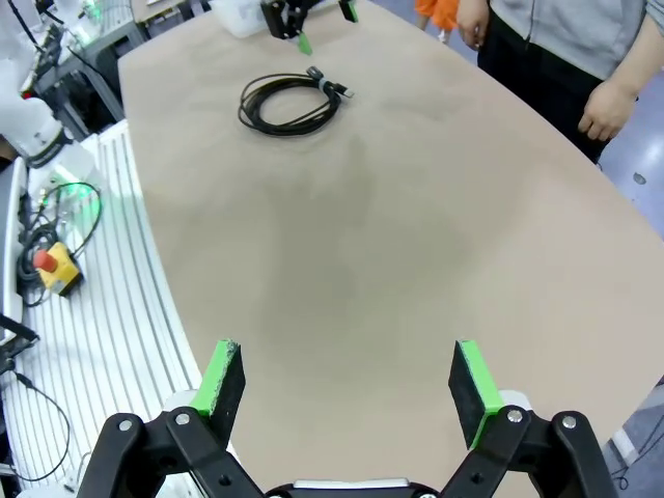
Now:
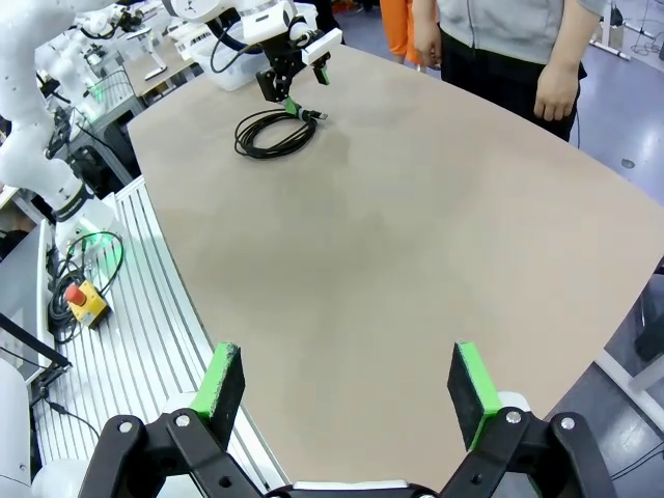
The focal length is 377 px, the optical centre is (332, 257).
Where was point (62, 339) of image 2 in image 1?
[31, 302]
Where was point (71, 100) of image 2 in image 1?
[64, 20]
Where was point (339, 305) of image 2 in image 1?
[347, 349]
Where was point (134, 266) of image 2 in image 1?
[111, 226]
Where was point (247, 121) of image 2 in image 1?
[256, 84]
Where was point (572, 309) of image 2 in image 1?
[591, 392]
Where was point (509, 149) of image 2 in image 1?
[558, 182]
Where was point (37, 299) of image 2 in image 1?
[6, 254]
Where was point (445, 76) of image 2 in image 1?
[483, 61]
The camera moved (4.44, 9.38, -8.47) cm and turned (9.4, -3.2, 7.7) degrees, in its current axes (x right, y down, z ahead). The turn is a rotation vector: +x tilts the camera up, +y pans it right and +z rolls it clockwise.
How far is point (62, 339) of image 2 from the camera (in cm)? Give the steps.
In image 1: (31, 302)
Lens distortion: too large to triangulate
Depth by eye: about 73.4 cm
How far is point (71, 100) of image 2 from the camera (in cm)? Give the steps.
In image 1: (64, 20)
Lens distortion: too large to triangulate
Depth by eye: about 149.3 cm
